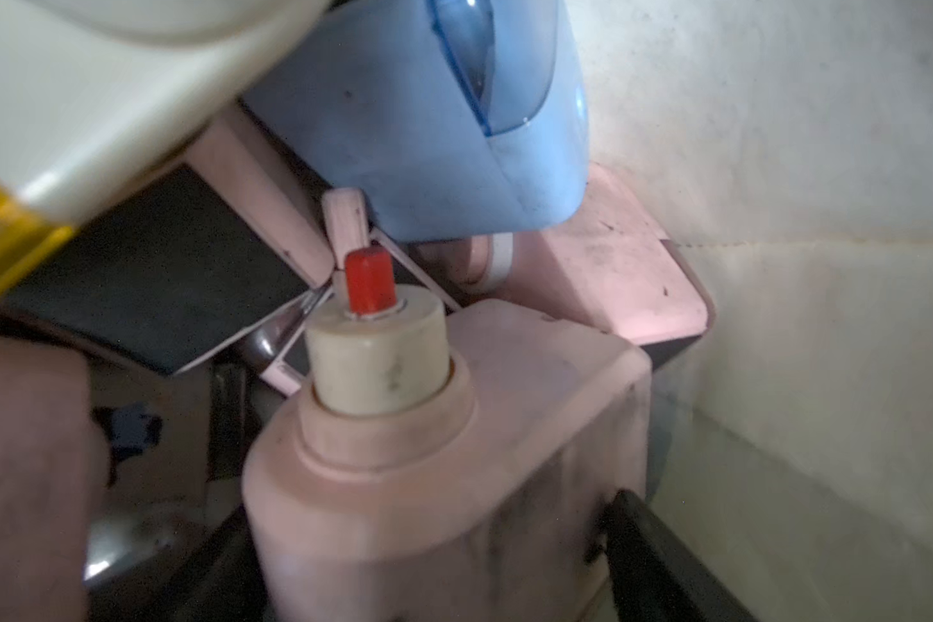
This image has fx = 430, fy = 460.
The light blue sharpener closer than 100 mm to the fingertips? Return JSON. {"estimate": true}
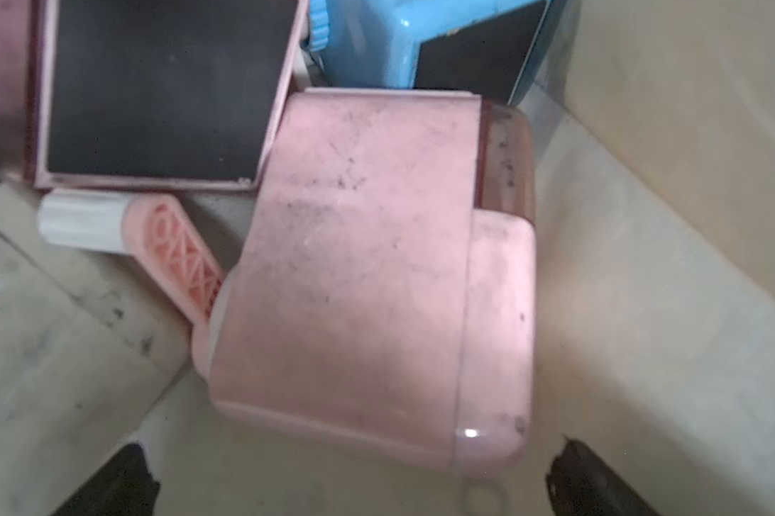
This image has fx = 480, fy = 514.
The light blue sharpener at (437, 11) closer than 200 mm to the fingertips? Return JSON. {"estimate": true}
